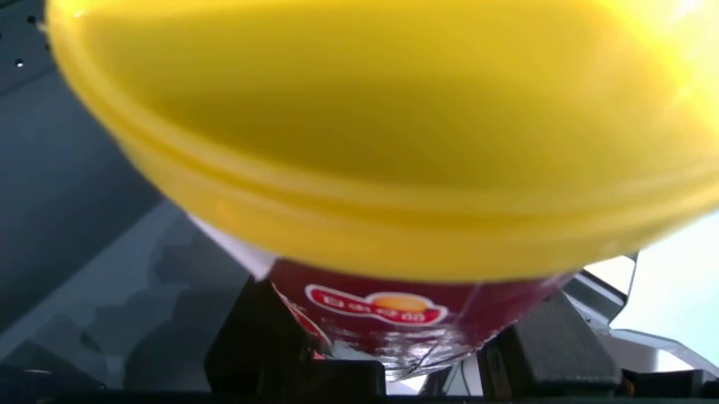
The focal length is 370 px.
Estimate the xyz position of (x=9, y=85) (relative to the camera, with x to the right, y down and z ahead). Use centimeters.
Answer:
(-25.8, -8.8, 26.8)

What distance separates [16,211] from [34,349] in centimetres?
9.2

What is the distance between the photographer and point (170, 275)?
23.2 centimetres

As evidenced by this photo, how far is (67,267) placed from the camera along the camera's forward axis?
22.2cm

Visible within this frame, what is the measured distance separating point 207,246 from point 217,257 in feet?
0.036

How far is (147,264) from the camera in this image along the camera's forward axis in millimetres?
233

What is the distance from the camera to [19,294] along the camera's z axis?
0.210 metres

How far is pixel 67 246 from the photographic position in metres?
0.228

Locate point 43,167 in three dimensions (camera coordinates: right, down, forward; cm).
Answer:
(-21.9, -2.7, 25.0)

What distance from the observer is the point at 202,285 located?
0.765ft

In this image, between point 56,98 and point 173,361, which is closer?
point 173,361

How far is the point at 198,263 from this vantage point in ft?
0.787

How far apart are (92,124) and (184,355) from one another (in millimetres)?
190

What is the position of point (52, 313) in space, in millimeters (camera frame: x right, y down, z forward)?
(-177, 61, 209)

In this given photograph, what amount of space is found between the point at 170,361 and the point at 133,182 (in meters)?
0.128

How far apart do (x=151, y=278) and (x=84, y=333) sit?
1.71 inches

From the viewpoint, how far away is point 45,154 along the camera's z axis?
0.255 m

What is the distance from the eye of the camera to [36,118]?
0.267 m

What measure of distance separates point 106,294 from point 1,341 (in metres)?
0.051
